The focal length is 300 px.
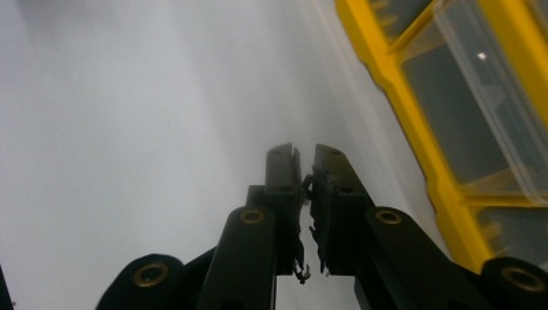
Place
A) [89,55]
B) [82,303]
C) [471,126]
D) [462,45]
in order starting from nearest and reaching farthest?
1. [462,45]
2. [471,126]
3. [82,303]
4. [89,55]

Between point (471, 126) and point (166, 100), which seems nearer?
point (471, 126)

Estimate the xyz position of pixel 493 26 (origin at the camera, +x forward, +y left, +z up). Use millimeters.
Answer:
(138, -102, 60)

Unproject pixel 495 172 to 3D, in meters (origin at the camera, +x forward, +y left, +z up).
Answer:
(0.178, -0.133, -0.010)

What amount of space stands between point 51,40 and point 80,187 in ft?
0.402

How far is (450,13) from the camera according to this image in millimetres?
155

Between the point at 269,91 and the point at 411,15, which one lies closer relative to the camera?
the point at 411,15

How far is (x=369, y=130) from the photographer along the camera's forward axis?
0.243 metres

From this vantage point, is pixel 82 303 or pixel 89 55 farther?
pixel 89 55

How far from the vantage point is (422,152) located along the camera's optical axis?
8.85 inches

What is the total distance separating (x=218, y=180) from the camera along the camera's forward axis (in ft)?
0.755

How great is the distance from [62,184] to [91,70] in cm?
9.2

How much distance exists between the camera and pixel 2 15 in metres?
0.239

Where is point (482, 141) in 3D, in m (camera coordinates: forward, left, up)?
(0.179, -0.126, 0.008)

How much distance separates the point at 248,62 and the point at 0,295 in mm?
249

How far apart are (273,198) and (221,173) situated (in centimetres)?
15.4

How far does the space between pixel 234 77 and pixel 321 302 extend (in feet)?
0.615

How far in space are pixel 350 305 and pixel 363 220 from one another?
0.180 metres

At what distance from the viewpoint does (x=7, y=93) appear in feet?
0.754

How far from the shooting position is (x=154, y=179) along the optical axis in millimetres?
228

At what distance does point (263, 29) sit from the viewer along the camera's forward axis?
0.822 ft

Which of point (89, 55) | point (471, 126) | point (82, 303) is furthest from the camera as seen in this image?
point (89, 55)

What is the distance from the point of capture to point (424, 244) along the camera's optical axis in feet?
0.210
